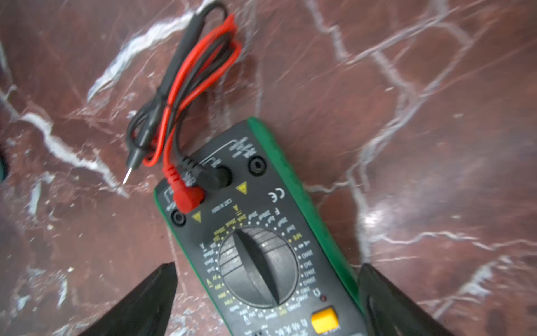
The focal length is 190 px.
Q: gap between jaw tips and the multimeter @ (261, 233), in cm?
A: Roughly 1.9 centimetres.
